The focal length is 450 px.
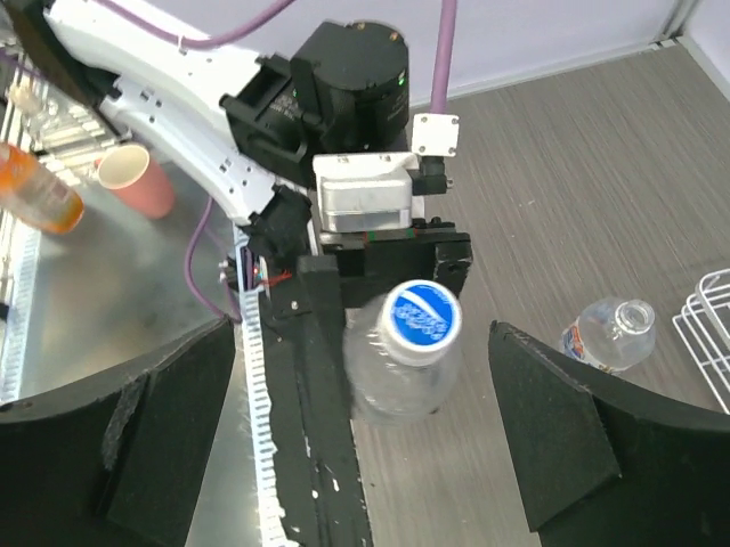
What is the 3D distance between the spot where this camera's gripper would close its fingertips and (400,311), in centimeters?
2.7

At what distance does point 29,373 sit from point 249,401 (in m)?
0.35

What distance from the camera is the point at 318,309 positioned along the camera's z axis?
0.27m

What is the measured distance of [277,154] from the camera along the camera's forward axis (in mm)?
329

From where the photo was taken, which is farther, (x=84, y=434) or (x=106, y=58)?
(x=106, y=58)

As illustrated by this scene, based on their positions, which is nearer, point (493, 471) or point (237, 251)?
point (493, 471)

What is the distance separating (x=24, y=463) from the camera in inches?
2.24

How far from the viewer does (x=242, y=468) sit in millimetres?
565

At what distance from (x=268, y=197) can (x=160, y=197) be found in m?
0.27

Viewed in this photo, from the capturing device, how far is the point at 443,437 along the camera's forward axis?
552 millimetres

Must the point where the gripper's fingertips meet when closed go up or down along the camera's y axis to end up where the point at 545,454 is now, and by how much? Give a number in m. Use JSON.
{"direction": "down", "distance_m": 0.022}

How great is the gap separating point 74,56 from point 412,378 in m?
0.41

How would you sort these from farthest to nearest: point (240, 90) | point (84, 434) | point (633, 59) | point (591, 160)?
point (633, 59)
point (591, 160)
point (240, 90)
point (84, 434)

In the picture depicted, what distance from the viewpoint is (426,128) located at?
20.5 cm

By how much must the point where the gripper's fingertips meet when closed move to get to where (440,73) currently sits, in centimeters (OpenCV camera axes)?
(3.6, -10.7, 4.9)

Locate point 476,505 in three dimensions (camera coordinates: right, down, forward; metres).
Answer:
(0.127, 0.271, 0.516)

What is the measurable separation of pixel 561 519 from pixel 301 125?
0.27 metres

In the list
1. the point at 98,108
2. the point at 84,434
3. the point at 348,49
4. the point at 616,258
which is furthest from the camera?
the point at 616,258

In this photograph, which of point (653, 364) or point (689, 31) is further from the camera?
point (689, 31)

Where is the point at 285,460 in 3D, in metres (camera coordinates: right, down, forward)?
(-0.102, 0.237, 0.560)

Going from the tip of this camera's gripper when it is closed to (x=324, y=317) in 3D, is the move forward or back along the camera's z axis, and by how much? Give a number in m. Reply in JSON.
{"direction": "forward", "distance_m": 0.126}

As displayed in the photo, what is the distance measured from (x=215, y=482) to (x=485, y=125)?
2.215ft

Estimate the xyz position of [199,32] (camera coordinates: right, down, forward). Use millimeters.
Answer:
(-137, -197, 362)

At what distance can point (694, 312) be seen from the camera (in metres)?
0.56

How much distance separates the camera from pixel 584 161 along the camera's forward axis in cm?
70.0

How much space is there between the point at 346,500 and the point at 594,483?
1.700ft

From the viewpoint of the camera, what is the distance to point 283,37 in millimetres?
695
